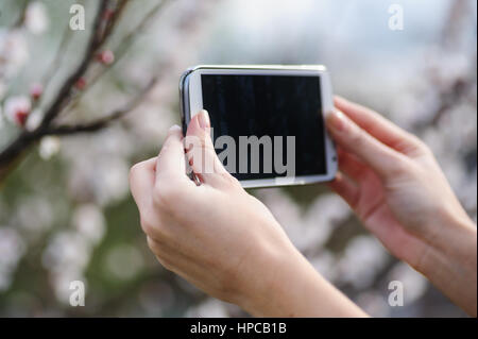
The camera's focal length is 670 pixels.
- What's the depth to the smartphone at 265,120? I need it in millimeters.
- 614 millimeters
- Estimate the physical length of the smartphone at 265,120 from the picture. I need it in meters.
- 0.162 meters
